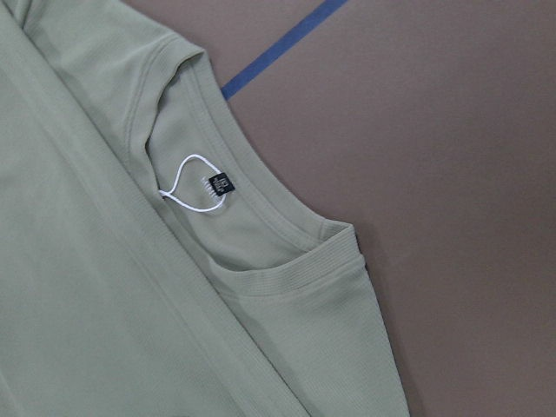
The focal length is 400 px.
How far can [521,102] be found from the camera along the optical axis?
0.23m

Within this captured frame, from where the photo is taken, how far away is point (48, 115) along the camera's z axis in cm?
33.1

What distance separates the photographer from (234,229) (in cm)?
28.0

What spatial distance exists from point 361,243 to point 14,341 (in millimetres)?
309

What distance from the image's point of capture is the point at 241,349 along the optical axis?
278mm

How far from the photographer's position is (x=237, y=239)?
0.28m

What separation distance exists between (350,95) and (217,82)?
0.312 feet

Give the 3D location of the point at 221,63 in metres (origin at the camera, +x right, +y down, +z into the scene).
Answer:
(-0.040, -0.101, 0.284)

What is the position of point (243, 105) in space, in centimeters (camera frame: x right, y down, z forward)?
(-2.5, -7.1, 27.9)

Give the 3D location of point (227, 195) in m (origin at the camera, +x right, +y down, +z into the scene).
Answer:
(-0.036, -0.009, 0.281)

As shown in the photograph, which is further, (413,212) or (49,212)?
(49,212)

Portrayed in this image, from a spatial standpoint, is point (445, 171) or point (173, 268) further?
point (173, 268)

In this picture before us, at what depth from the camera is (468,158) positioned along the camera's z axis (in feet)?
0.77

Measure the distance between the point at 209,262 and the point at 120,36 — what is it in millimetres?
187

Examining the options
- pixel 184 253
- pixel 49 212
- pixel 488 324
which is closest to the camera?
pixel 488 324

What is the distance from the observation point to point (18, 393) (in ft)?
1.13

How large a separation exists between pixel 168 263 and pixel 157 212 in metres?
0.04

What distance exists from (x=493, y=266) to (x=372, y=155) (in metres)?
0.10

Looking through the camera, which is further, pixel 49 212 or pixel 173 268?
pixel 49 212

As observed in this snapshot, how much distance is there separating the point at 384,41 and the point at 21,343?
1.224 ft

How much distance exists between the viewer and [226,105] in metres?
0.28

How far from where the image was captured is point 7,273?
34.6 cm

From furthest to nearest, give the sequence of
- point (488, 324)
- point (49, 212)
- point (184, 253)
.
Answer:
point (49, 212)
point (184, 253)
point (488, 324)
